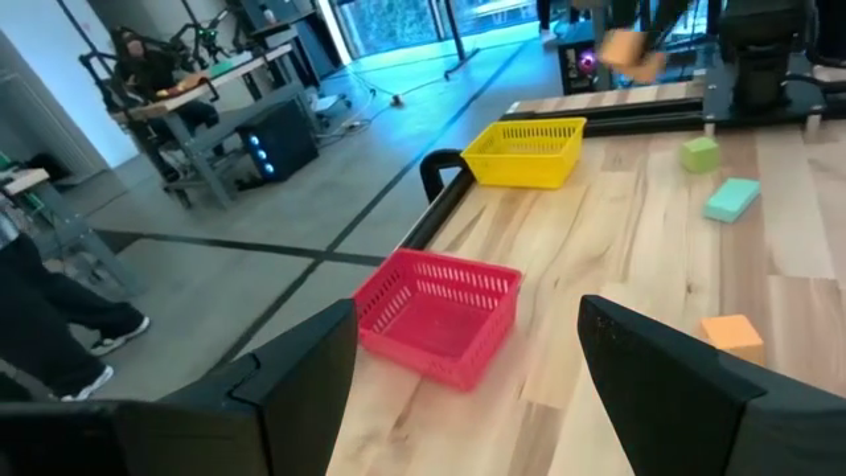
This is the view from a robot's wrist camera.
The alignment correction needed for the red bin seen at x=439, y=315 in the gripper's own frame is 0.1 inches right and 6.8 inches down.
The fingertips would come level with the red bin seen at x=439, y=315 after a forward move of 12.0 inches.
